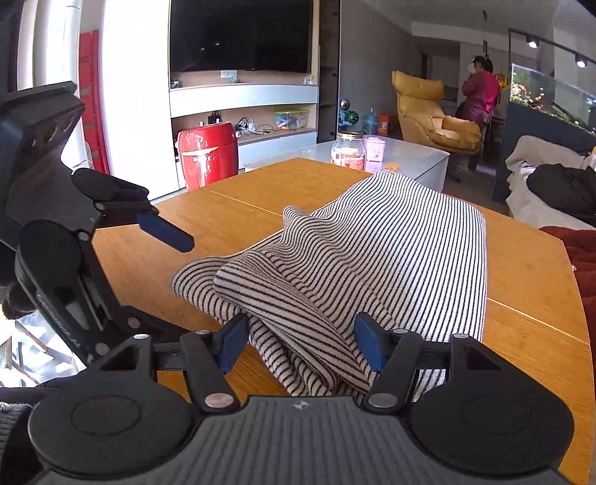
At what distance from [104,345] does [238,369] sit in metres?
0.085

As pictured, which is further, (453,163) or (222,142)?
(453,163)

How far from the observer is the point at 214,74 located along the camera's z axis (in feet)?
5.890

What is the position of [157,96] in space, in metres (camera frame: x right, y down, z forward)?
(-0.950, -1.038, 1.440)

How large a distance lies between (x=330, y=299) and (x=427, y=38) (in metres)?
6.082

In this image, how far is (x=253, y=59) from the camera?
1.941 m

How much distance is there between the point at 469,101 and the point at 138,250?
315.0cm

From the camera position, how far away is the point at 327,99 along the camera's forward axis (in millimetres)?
2773

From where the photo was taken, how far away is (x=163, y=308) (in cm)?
20.2

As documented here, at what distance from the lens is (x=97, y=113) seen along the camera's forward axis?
130.8 centimetres

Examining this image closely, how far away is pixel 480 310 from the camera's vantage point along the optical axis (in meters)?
0.171

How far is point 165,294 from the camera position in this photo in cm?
21.7

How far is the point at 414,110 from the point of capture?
2.142 metres

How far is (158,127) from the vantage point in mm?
1559

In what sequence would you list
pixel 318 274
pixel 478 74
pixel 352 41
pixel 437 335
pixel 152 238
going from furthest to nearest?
pixel 352 41
pixel 478 74
pixel 152 238
pixel 318 274
pixel 437 335

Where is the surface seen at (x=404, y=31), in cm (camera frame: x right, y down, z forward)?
(182.0, -391.6, 348.2)

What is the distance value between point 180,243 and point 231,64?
7.397 feet

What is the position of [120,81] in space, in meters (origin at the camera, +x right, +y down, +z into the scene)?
(-1.152, -1.093, 1.235)

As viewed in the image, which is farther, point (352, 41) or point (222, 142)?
point (352, 41)

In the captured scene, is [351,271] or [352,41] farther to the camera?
[352,41]

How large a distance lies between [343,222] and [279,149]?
2420 mm

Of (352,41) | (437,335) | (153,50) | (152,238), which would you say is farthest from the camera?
(352,41)
